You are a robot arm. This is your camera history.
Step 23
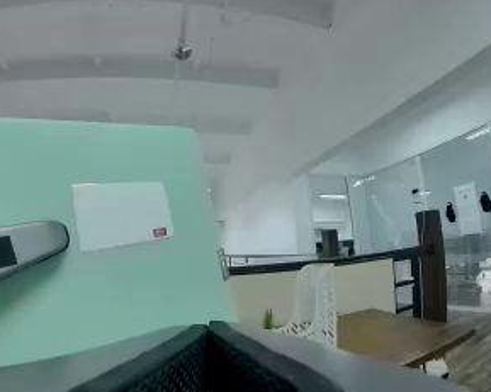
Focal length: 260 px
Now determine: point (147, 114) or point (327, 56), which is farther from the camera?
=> point (147, 114)
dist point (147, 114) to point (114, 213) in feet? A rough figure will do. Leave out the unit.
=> 15
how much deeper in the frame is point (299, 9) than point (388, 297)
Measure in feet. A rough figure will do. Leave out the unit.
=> 4
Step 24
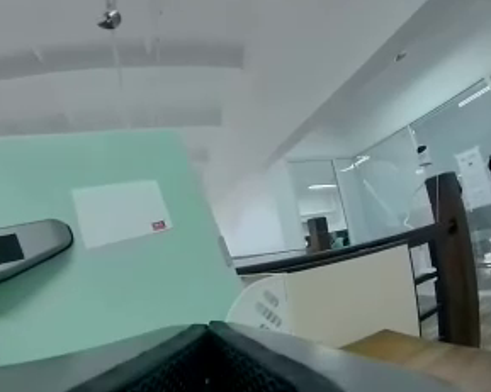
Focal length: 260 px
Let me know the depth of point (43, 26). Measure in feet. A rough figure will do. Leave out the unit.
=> 7
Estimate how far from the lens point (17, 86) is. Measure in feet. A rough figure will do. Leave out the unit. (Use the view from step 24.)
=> 8
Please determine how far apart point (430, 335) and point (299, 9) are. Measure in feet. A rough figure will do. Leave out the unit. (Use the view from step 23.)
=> 10
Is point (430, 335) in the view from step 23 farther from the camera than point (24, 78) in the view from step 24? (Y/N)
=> N.
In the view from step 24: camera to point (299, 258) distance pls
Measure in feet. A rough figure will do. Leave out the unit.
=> 3
